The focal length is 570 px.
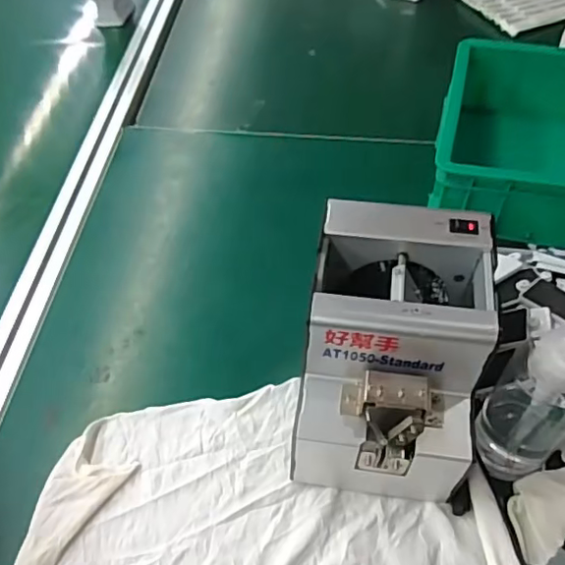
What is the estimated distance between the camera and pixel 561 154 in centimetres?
75.5

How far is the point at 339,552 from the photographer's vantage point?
40.8 cm

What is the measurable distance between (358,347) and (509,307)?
0.646 feet

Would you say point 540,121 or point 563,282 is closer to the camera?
point 563,282

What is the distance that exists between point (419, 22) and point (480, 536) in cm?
81.7

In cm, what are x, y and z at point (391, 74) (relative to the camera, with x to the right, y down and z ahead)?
(17.2, -31.7, 102.3)

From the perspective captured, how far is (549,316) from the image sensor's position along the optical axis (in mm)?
504

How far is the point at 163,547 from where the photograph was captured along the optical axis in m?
0.409

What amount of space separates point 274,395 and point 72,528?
8.04 inches

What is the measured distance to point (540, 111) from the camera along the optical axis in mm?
759

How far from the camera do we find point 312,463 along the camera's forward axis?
0.449 meters

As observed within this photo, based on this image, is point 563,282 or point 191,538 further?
point 563,282

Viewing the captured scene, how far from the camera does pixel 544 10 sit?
0.925 meters

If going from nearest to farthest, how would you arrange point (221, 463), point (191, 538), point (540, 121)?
point (191, 538) → point (221, 463) → point (540, 121)

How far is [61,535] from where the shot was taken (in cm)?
40.9

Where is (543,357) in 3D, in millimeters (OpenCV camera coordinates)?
(171, 53, 386)

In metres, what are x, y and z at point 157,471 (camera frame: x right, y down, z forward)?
(-0.105, 0.159, 0.453)

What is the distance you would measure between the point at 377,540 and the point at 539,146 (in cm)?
54.1

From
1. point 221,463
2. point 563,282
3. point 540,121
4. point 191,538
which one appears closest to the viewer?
point 191,538

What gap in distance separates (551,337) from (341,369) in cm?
14.1

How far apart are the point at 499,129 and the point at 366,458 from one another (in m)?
0.513

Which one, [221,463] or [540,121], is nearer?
[221,463]

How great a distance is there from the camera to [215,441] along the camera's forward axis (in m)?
0.474
